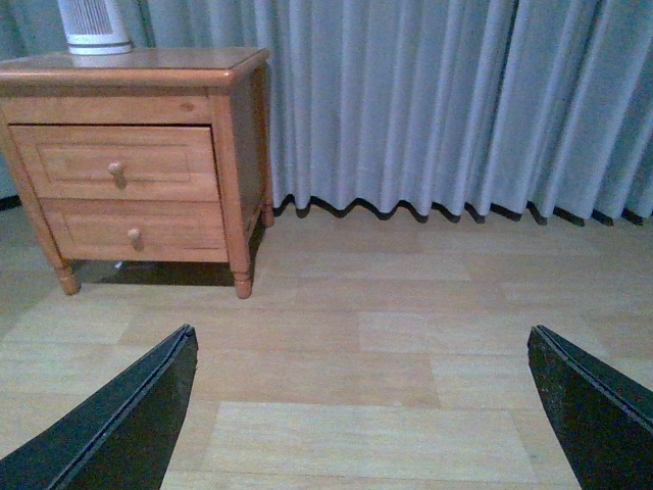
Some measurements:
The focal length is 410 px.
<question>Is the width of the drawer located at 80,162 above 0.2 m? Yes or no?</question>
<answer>No</answer>
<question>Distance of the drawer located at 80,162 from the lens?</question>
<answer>About 0.776 m</answer>
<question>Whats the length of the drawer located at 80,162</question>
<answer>About 0.370 m</answer>
